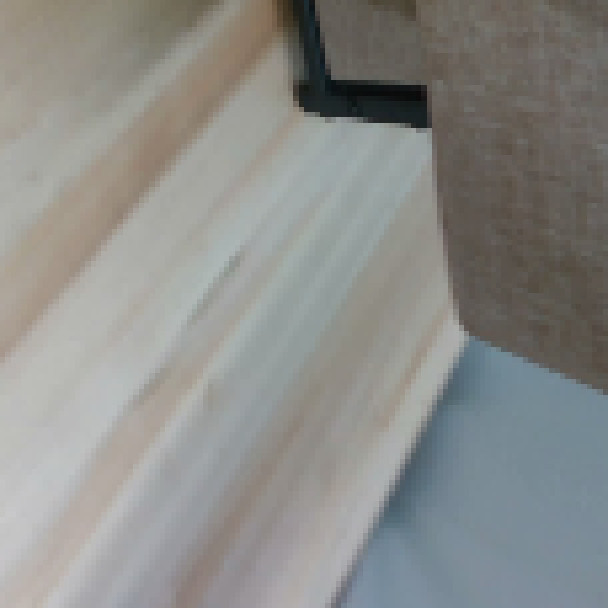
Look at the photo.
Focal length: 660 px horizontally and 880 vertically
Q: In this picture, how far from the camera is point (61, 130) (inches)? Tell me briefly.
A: From the lens, point (61, 130) is about 14.8 in away.
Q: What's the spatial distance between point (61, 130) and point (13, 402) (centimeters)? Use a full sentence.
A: The direct distance between point (61, 130) and point (13, 402) works out to 11.9 cm.
